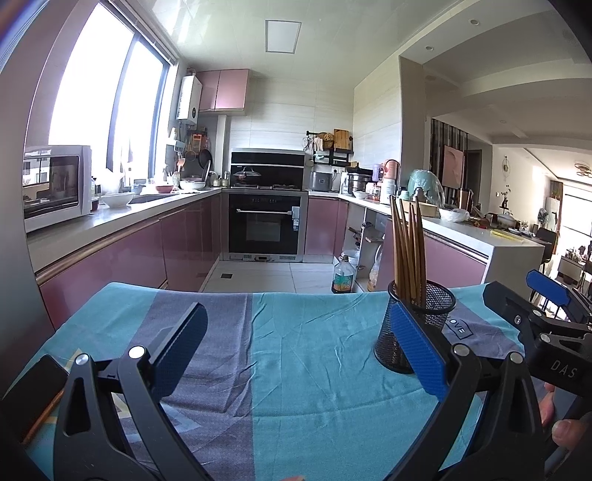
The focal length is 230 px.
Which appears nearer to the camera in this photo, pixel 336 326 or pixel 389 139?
pixel 336 326

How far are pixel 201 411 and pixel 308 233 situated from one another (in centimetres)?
232.2

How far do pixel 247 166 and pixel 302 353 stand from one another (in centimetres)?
256.7

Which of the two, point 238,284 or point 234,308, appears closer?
point 234,308

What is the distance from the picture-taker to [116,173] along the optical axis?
3.413 feet

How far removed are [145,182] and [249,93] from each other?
172.2 centimetres

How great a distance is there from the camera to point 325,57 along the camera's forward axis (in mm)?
1827

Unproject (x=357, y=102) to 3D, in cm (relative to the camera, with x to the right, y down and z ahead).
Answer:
(77.3, -175.8, 249.5)

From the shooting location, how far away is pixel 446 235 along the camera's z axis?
807 millimetres

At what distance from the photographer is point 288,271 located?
2.295 meters

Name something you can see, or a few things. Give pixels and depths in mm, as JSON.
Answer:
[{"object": "oven", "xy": [267, 225], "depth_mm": 2379}]

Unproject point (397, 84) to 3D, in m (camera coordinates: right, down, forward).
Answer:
(0.882, -1.370, 1.546)

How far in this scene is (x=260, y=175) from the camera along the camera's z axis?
249.6 centimetres

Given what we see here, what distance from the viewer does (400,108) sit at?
1.575 meters

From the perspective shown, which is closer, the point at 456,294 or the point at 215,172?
the point at 456,294

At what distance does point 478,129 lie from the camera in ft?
9.120

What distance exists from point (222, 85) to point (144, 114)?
3.437 feet

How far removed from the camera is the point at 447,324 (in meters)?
0.309
